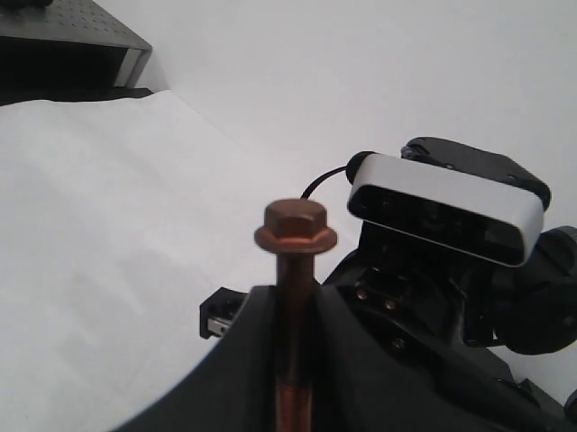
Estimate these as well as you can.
Operator: closest to cam between pixel (454,101) and pixel (234,252)?
Robot: pixel (234,252)
Operator: how far is pixel (370,292) from pixel (454,101) in real life
Answer in centimetres. Digits only.
Robot: 56.1
Operator: Along the viewing direction, how far away is pixel (370,292), in centimetres? Digits only.
Robot: 18.8
Operator: For my depth test, please say which of pixel (538,382) and pixel (45,389) is the farther object.
Robot: pixel (538,382)
